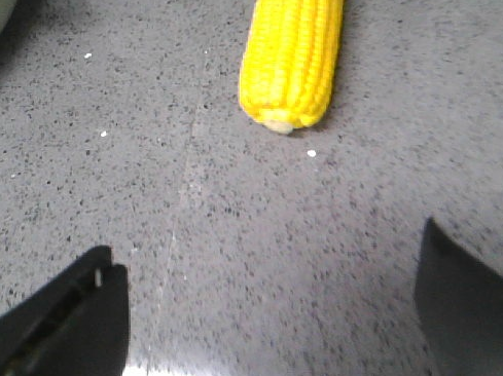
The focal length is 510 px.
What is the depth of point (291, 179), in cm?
28.8
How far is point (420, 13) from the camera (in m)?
0.318
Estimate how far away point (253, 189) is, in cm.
28.8
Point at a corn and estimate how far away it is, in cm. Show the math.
Location: (298, 19)
Edges: (254, 8), (342, 24)
Span in the image = √((342 − 254)² + (24 − 8)²) = 89 px
Real span ≈ 5.1 cm
Depth = focal length × real span / span in the image = 510 × 5.1 / 89 = 29.2 cm
